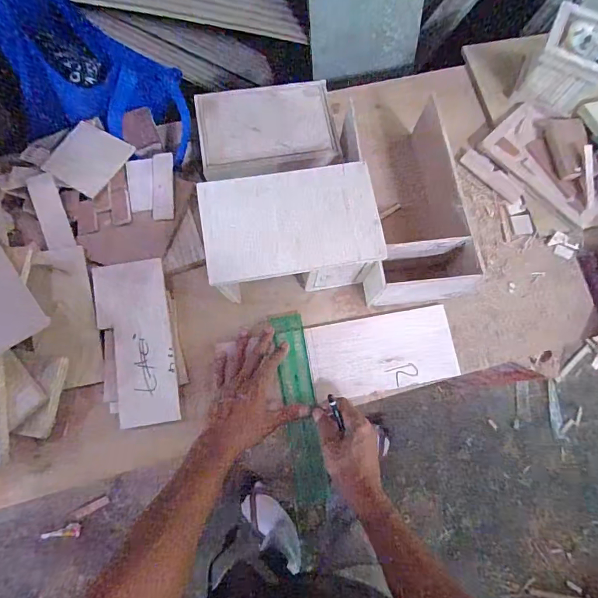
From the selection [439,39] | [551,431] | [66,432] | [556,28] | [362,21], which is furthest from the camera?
[551,431]

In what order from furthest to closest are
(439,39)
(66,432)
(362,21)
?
(439,39)
(362,21)
(66,432)

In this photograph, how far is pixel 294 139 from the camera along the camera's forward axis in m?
0.632

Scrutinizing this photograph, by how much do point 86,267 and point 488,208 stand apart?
25.35 inches

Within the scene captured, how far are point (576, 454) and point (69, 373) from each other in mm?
1564

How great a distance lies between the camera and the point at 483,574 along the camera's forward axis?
1.265 m

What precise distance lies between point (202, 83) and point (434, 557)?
1.502m

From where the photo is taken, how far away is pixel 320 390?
0.576m

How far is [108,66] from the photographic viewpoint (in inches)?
24.27

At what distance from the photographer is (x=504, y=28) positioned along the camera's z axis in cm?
90.1

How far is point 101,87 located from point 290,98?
0.296 m

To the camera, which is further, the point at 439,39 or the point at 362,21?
the point at 439,39

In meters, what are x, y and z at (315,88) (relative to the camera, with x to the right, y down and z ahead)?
(0.027, -0.342, 0.649)

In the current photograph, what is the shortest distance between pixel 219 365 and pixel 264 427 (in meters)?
0.113

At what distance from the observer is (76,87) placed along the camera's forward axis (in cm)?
60.6

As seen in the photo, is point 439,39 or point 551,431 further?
point 551,431

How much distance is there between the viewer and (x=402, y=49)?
2.750 ft

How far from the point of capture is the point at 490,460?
4.471 ft

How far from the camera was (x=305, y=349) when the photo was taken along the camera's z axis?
59.1 cm

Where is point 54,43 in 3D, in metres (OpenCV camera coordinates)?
(-0.342, -0.358, 0.559)

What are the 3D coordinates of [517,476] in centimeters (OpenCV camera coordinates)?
(73.9, 59.9, 135.0)

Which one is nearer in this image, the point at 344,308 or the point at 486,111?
the point at 344,308

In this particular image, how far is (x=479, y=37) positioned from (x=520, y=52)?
0.213 meters
